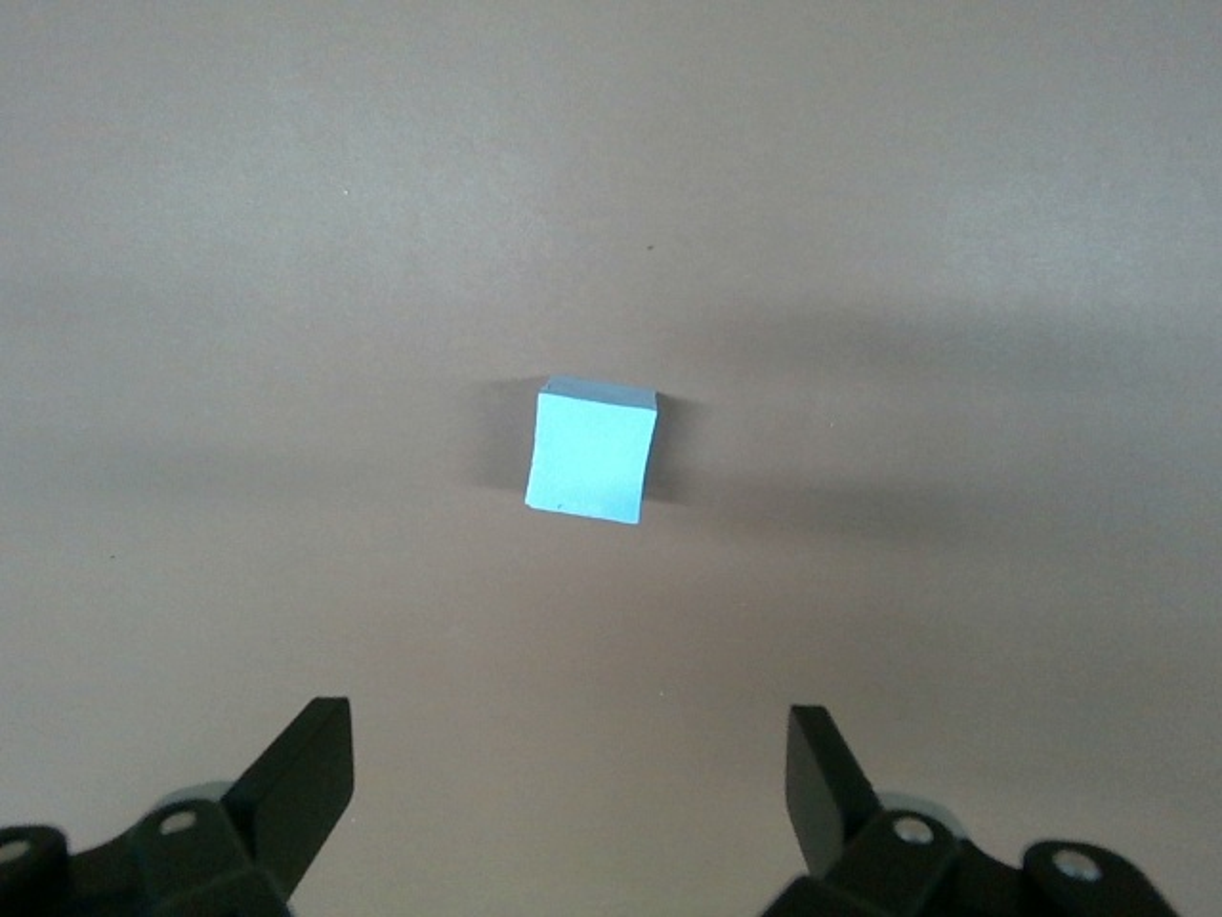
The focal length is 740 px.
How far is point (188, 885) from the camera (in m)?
0.087
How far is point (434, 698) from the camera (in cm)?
47.1
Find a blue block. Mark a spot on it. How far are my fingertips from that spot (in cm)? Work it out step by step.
Where the fingertips would meet: pixel (570, 746), depth ~ 16.4 cm
Blue block: pixel (592, 425), depth ~ 36.1 cm
Ahead = object depth - fingertip depth = 36.1 - 16.4 = 19.7 cm
Right of the fingertips ~ -0.1 cm
Down from the fingertips ~ -8.2 cm
Total distance = sqrt(ahead**2 + right**2 + down**2) = sqrt(19.7**2 + (-0.1)**2 + (-8.2)**2) = 21.3 cm
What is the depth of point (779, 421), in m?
0.419
